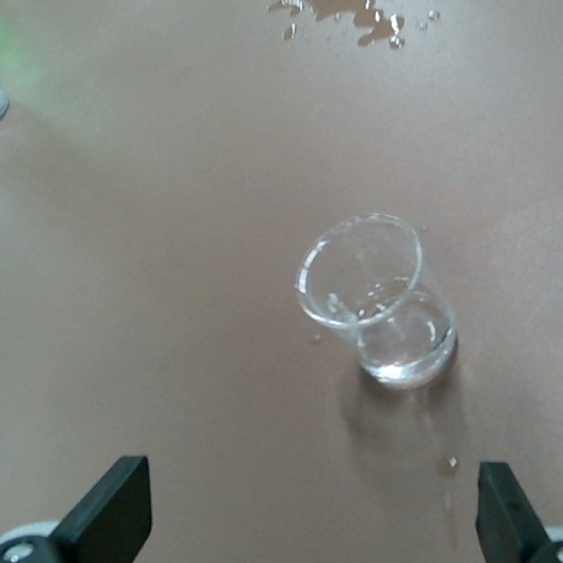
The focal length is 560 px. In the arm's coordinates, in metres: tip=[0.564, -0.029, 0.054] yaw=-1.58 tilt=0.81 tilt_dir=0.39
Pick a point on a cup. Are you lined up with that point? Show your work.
Cup: at (399, 341)
Where the gripper would land, going straight down: (387, 512)
Error right in the image ≈ 0.009 m
Error up in the image ≈ 0.068 m
Image right, in the arm's axes = (cos(yaw), sin(yaw)) = (cos(-1.58), sin(-1.58)) = (-0.009, -1.000)
Image up, in the arm's axes = (-sin(yaw), cos(yaw)) = (1.000, -0.009)
Move = error right × image right + error up × image up = 0.009 × (-0.009, -1.000) + 0.068 × (1.000, -0.009) = (0.068, -0.010) m
Target = tip + move = (0.564, -0.029) + (0.068, -0.010) = (0.632, -0.039) m
Length of the move = √(0.068² + (-0.010)²) = 0.069 m
Lined up (within 0.02 m)? 0.069 ≥ 0.02, so no
